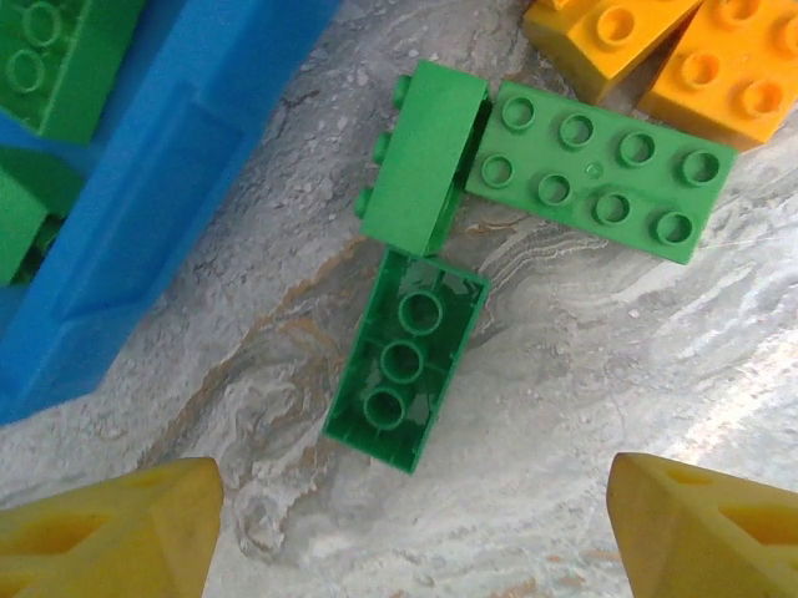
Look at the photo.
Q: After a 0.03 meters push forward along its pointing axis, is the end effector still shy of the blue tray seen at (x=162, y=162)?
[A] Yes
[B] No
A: [A]
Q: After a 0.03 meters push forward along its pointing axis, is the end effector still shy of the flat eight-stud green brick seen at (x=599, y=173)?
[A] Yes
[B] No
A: [A]
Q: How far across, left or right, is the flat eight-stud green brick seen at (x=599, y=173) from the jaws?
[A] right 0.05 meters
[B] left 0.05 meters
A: [A]
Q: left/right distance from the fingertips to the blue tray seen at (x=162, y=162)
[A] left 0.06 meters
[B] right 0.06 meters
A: [A]
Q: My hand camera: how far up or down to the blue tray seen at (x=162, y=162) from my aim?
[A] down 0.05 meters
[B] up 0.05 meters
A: [B]
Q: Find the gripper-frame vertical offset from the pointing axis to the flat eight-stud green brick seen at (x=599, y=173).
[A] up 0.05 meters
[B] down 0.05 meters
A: [A]
